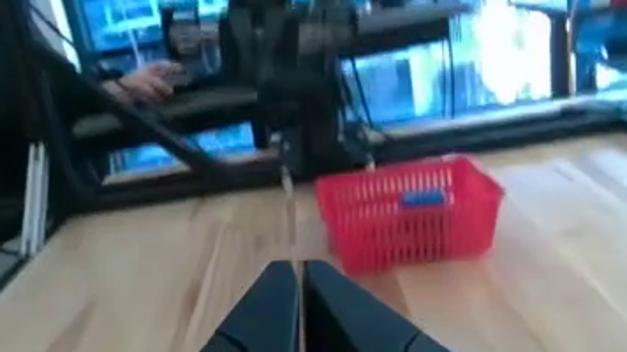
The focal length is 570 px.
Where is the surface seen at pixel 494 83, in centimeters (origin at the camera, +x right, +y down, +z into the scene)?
(106.2, -55.0, 352.4)

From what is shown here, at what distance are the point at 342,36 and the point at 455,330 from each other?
0.291 m

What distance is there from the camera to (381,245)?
49.2cm

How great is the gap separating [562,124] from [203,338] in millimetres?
547

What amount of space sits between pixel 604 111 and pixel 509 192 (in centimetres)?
24.6

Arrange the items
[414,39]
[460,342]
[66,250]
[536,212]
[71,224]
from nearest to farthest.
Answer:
[460,342] → [536,212] → [66,250] → [71,224] → [414,39]

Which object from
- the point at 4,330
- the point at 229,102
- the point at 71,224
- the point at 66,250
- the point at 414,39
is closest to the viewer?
the point at 4,330

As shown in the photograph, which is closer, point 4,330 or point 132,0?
point 4,330

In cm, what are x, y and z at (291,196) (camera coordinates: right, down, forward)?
(-2.9, 2.5, 70.7)

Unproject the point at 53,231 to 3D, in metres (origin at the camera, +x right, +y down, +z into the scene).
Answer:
(-0.343, 0.073, 0.720)

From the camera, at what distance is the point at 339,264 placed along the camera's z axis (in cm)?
52.7

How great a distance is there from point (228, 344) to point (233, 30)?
0.480 meters

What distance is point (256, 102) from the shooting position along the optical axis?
42.19 inches

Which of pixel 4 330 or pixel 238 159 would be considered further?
pixel 238 159

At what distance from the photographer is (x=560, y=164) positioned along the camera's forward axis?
2.215 ft

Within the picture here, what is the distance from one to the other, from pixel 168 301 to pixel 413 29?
2.766 ft

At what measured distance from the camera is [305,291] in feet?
0.297

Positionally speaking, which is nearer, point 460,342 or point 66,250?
point 460,342

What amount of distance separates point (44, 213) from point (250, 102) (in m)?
0.467

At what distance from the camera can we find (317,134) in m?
0.734

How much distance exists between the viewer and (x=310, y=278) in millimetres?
95

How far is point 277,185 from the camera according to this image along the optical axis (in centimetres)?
75.5

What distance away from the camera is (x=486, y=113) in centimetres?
85.5
